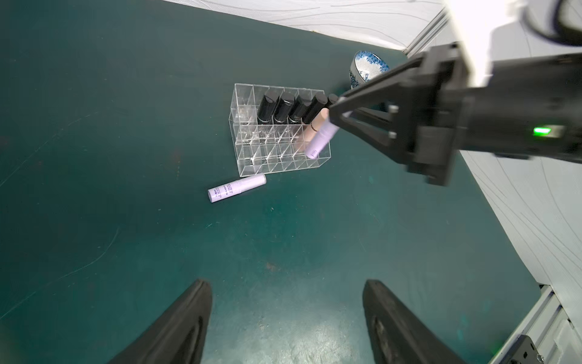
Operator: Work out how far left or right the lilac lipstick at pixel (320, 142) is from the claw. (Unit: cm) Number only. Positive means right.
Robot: 4.1
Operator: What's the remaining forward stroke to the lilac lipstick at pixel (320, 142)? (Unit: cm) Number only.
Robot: 18.1
